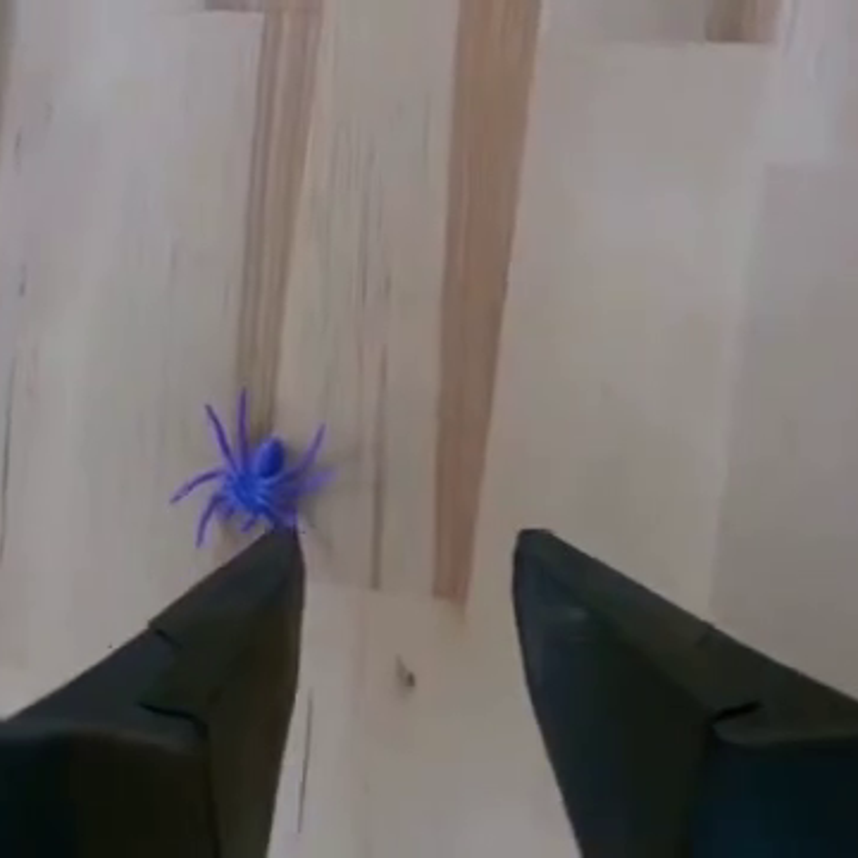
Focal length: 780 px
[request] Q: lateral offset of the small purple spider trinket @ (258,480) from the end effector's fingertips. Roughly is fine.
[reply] 3 cm to the left
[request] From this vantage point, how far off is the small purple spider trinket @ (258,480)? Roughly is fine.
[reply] 16 cm
